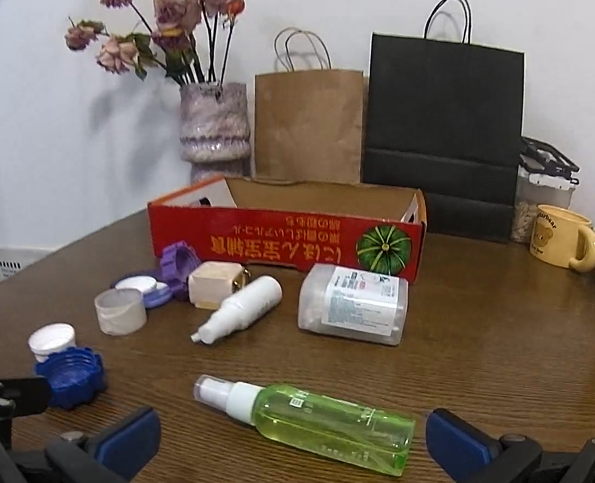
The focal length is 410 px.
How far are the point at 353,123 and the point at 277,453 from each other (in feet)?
1.974

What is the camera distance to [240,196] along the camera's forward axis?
0.702 meters

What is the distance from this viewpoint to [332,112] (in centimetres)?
69.9

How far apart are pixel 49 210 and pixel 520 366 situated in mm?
1169

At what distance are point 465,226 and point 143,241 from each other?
51.1 cm

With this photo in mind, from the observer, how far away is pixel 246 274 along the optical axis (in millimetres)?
392

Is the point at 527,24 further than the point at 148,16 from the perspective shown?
No

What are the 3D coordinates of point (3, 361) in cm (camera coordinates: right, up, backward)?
(-25.8, -9.1, -27.6)

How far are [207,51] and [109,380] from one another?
723 mm

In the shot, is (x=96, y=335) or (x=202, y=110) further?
(x=202, y=110)

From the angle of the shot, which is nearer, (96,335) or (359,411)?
(359,411)

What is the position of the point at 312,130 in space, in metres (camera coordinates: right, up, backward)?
(0.027, 0.201, -0.714)

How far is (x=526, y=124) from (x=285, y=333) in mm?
640

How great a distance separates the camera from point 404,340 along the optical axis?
0.326 m

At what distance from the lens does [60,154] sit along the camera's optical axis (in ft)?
3.114

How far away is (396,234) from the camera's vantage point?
1.383ft

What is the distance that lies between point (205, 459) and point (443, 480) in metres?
0.133

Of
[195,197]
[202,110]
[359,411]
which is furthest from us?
[202,110]

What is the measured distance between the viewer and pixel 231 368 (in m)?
0.284

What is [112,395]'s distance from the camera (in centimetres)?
24.7

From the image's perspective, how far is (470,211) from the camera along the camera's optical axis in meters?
0.632

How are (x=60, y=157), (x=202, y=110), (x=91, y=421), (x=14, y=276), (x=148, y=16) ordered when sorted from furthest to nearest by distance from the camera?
(x=60, y=157) > (x=148, y=16) > (x=202, y=110) > (x=14, y=276) > (x=91, y=421)

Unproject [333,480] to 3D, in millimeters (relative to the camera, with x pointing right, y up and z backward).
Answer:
(20, -124, -186)
